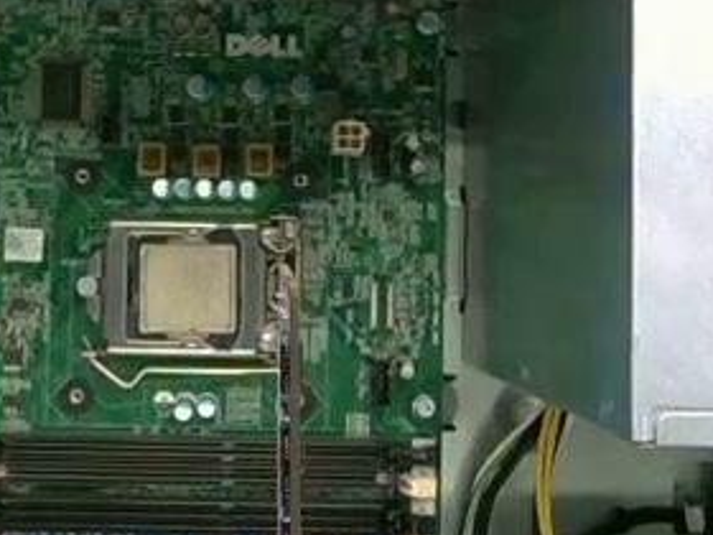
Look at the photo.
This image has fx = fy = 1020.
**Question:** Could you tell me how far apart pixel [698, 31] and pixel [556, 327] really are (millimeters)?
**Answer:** 81 mm

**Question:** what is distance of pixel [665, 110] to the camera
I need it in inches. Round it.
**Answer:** 8 in

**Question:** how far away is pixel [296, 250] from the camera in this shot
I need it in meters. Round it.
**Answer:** 0.34 m

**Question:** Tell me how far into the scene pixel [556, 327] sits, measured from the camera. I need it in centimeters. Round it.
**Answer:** 26 cm

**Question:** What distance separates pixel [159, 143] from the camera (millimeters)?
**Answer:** 339 mm

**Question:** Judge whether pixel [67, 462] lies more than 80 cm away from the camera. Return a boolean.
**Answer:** False

